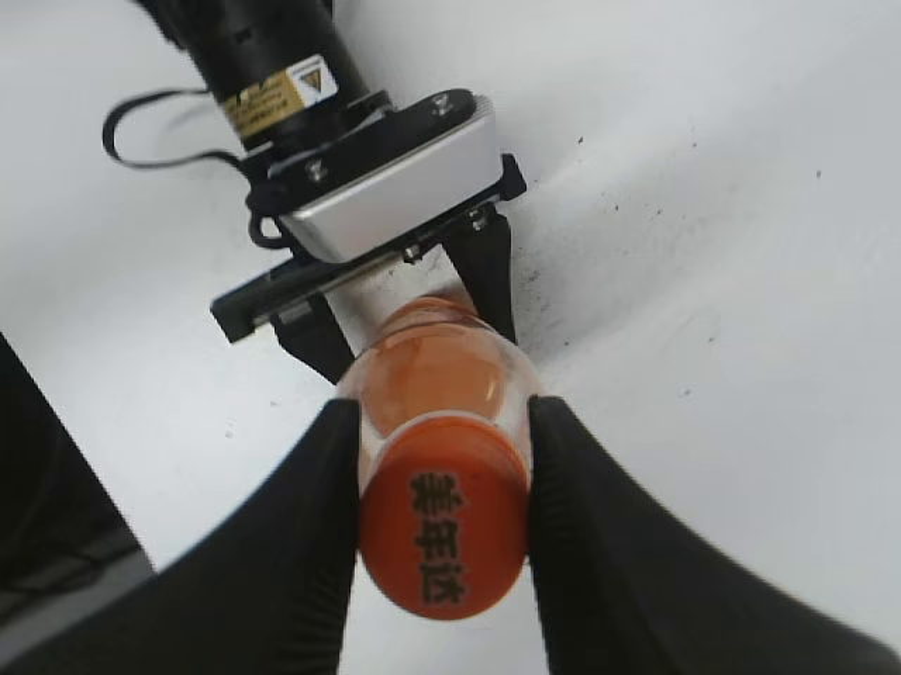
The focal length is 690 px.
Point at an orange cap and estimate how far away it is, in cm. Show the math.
Location: (445, 498)
Edges: (444, 416), (444, 618)
Apparent span = 618 − 416 = 202 px
Actual span ≈ 2.9 cm
Depth = focal length × actual span / apparent span = 690 × 2.9 / 202 = 9.9 cm
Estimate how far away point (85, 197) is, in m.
0.348
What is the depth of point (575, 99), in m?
0.339
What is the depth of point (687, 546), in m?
0.076
